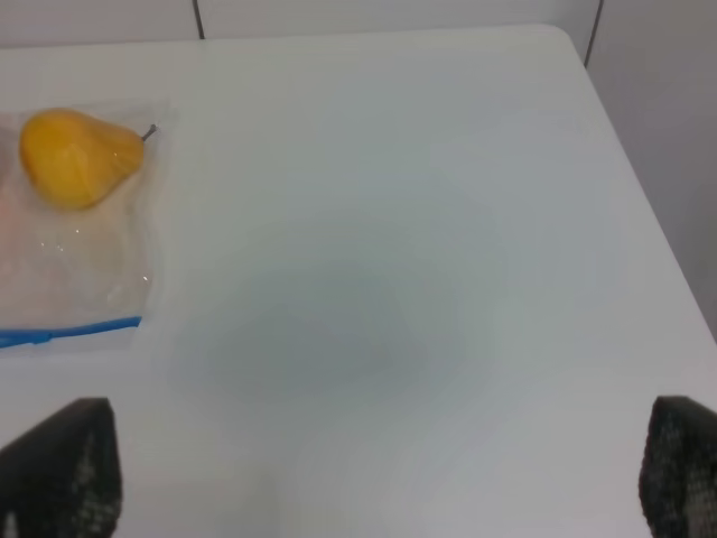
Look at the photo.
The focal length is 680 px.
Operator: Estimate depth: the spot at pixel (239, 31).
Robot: 67.3 cm.
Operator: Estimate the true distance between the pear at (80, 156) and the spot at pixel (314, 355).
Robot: 20.7 cm.
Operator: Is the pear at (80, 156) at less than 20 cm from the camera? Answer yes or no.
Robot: No.
